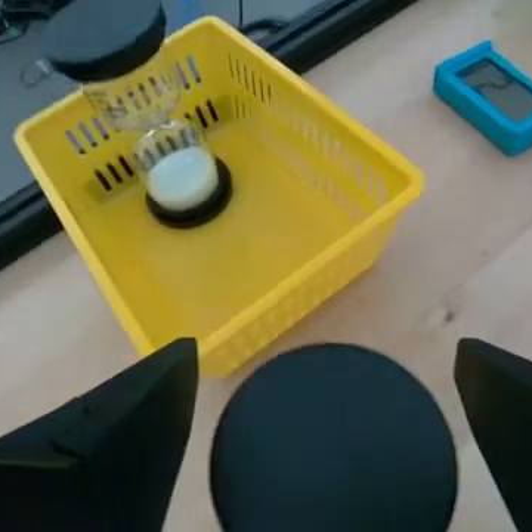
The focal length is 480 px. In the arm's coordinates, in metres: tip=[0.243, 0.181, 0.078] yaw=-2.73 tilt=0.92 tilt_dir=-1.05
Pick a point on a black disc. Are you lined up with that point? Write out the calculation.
Black disc: pixel (328, 407)
Going straight down, the gripper lands at: (338, 434)
Offset right in the picture: about 0.000 m
Offset up in the picture: about -0.017 m (as if seen from straight overhead; perspective puts the point's pixel above the landing spot)
Picture right, in the arm's axes = (cos(yaw), sin(yaw)) = (cos(-2.73), sin(-2.73)) = (-0.916, -0.400)
Picture up, in the arm's axes = (-sin(yaw), cos(yaw)) = (0.400, -0.916)
Move = offset right * picture right + offset up * picture up = 0.000 * (-0.916, -0.400) + (-0.017) * (0.400, -0.916) = (-0.007, 0.016) m
Target = tip + move = (0.243, 0.181) + (-0.007, 0.016) = (0.236, 0.197) m
Length of the move = sqrt((-0.007)^2 + 0.016^2) = 0.017 m
Lined up (within 0.02 m)? 0.017 < 0.02, so yes
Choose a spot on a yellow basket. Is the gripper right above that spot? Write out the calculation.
Yellow basket: pixel (220, 281)
Going straight down, the gripper lands at: (338, 434)
Offset right in the picture: about -0.049 m
Offset up in the picture: about 0.068 m
Picture right, in the arm's axes = (cos(yaw), sin(yaw)) = (cos(-2.73), sin(-2.73)) = (-0.916, -0.400)
Picture up, in the arm's axes = (-sin(yaw), cos(yaw)) = (0.400, -0.916)
Move = offset right * picture right + offset up * picture up = -0.049 * (-0.916, -0.400) + 0.068 * (0.400, -0.916) = (0.072, -0.043) m
Target = tip + move = (0.243, 0.181) + (0.072, -0.043) = (0.315, 0.138) m
Length of the move = sqrt(0.072^2 + (-0.043)^2) = 0.084 m
Lined up (within 0.02 m)? 0.084 >= 0.02, so no
